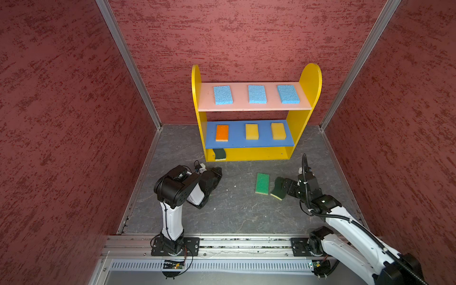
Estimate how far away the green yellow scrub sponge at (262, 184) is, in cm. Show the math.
Opposite edges: (261, 194), (263, 173)
True size ≈ 11.6 cm
Size in the image = sqrt((263 - 261)^2 + (194 - 173)^2) = 21 px
Focal length ≈ 170 px
Depth = focal length * true size / size in the image = 170 * 11.6 / 21 = 93.9 cm
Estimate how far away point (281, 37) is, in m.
0.81
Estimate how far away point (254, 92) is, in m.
0.78
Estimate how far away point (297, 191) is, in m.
0.73
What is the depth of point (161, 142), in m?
1.15
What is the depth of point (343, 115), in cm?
105.5
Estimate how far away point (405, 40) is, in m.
0.67
